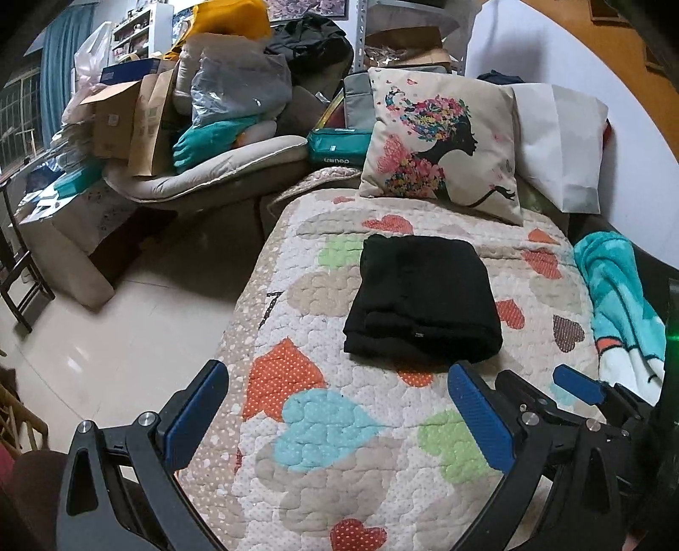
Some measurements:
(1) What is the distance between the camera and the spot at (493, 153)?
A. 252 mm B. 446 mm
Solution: B
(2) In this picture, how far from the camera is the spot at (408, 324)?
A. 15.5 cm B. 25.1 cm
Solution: B
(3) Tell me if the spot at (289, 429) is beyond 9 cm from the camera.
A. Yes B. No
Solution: A
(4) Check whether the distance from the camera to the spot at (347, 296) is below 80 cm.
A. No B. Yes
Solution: B
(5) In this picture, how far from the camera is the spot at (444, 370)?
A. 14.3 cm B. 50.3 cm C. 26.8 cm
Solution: C
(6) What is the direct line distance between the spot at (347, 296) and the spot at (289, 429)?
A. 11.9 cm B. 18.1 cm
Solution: B
